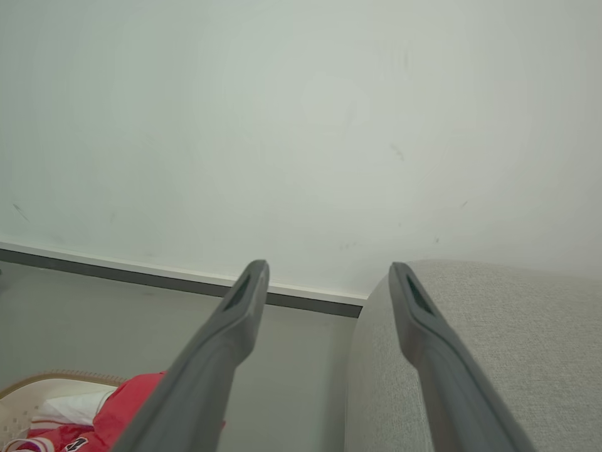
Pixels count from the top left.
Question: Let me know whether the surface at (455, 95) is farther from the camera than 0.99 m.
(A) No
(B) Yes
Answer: (A)

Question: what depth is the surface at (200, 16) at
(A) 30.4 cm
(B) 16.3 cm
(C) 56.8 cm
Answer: (C)

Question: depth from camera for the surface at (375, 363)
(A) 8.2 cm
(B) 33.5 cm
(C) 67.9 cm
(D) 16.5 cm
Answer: (B)

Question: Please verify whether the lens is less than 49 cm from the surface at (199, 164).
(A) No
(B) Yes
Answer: (A)

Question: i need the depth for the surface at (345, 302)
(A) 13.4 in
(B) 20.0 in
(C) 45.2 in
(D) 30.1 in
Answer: (D)

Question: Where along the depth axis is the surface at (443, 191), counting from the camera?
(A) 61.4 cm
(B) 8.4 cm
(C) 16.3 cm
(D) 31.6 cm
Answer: (A)

